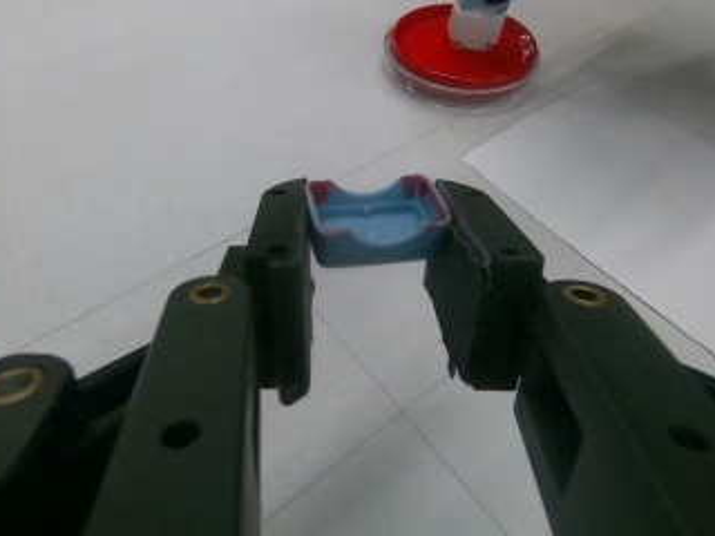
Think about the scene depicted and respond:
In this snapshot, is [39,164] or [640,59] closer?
[39,164]

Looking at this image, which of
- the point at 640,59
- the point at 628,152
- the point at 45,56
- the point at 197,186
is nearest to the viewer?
the point at 197,186

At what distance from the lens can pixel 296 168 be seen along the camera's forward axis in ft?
0.69

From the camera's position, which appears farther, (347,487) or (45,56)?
(45,56)

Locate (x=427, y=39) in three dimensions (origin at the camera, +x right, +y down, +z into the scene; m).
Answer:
(0.037, -0.120, 0.255)

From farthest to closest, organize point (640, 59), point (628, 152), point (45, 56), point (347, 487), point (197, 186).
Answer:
1. point (640, 59)
2. point (45, 56)
3. point (628, 152)
4. point (197, 186)
5. point (347, 487)

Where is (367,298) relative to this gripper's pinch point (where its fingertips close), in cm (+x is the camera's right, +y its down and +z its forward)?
(0.3, 1.5, 6.7)

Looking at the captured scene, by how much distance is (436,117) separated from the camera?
0.24 m

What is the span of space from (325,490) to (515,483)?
5.4 cm

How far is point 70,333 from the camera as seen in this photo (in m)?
0.16

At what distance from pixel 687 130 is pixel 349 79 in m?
0.17

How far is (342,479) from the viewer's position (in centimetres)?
13.8

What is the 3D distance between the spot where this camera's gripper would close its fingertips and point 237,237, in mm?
93

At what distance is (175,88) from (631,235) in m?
0.22

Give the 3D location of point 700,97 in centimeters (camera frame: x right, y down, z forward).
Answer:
(17.8, -8.9, 25.7)

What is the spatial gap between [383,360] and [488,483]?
47 mm

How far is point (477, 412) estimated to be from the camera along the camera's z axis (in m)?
0.15

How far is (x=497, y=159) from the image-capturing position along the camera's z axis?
0.22 metres

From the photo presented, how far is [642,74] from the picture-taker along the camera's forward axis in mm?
267

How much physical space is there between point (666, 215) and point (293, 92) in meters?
0.18

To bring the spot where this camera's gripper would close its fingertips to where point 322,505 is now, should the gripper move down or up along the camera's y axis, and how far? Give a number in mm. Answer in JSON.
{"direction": "down", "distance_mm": 71}

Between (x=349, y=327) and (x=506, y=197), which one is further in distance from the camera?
(x=506, y=197)

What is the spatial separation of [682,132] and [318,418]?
8.74 inches

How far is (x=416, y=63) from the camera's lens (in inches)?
9.30

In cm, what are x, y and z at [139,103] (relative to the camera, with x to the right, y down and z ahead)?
(-10.7, -8.1, 23.3)

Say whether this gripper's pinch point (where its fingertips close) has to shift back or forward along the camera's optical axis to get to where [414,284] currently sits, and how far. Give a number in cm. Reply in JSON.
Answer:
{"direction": "forward", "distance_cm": 7.1}

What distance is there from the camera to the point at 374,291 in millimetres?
177
